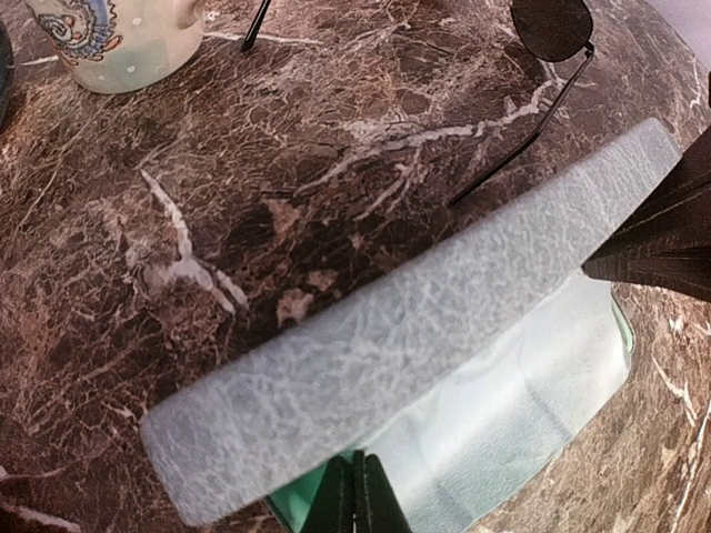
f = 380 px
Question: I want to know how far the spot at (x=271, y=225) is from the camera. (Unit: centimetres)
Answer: 14.0 centimetres.

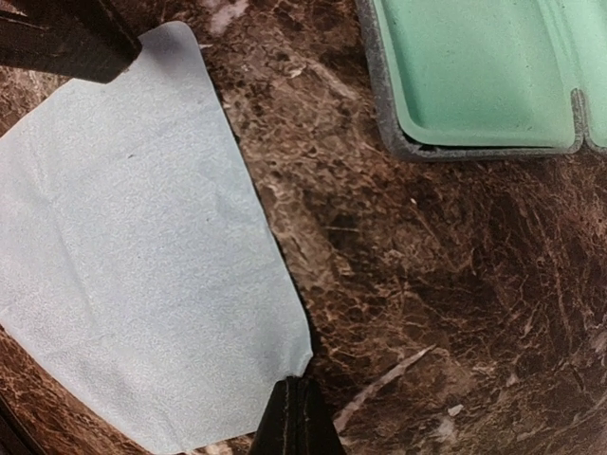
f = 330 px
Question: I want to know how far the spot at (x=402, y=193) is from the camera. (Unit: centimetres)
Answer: 9.0 centimetres.

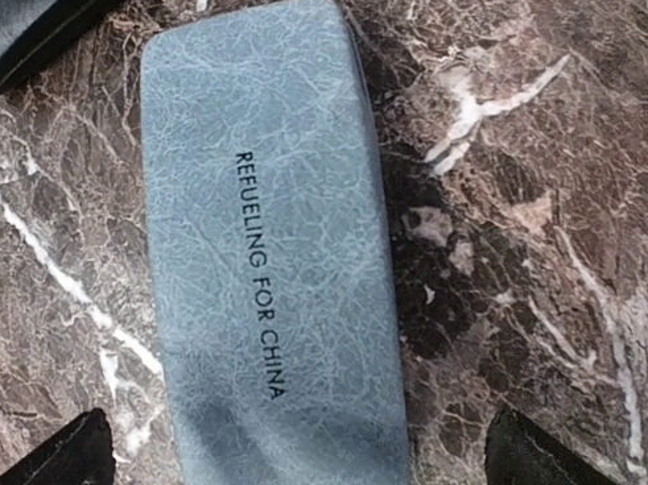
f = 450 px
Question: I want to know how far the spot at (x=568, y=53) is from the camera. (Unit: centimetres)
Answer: 14.1 centimetres.

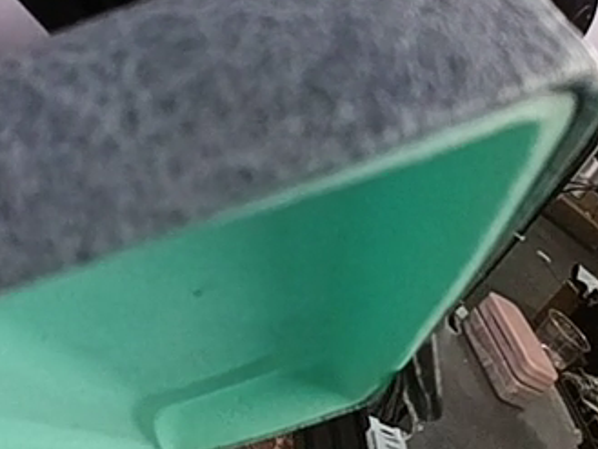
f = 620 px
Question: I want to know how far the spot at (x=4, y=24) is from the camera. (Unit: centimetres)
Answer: 69.3 centimetres.

